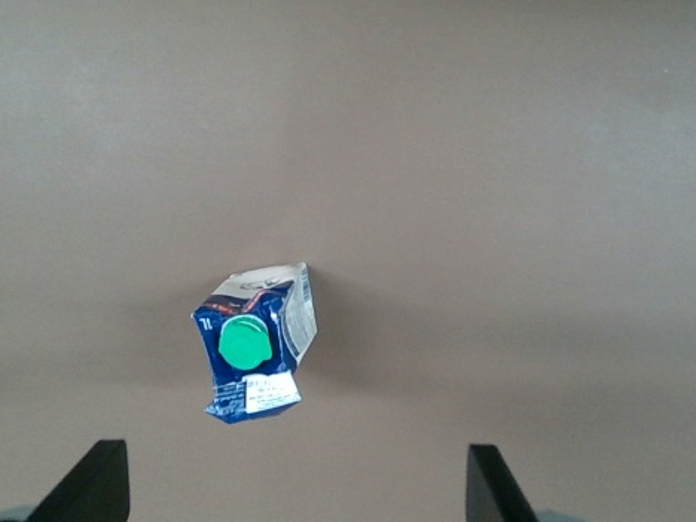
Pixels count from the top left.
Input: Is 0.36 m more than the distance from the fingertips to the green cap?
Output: Yes.
